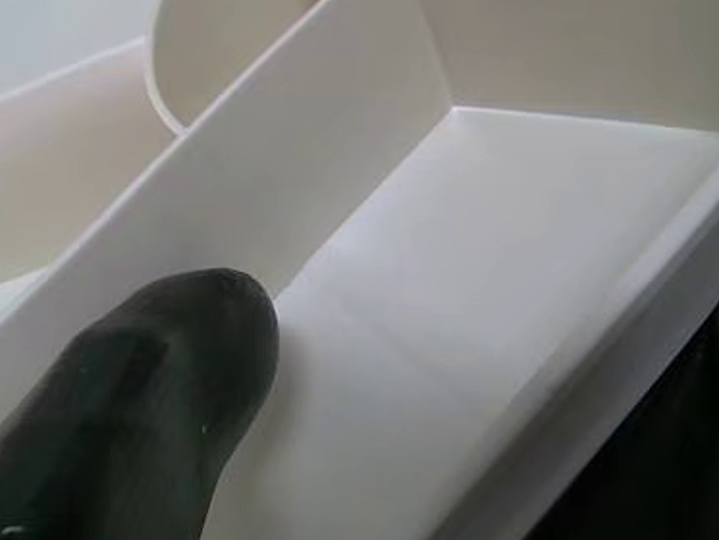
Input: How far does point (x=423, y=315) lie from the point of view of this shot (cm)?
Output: ~11.2 cm
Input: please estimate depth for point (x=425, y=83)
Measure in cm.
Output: ~12.0 cm
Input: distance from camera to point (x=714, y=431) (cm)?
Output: ~8.7 cm
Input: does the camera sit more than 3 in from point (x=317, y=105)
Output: Yes
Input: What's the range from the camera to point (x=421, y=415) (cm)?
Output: ~10.3 cm
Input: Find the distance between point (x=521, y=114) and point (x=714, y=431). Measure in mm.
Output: ~56 mm
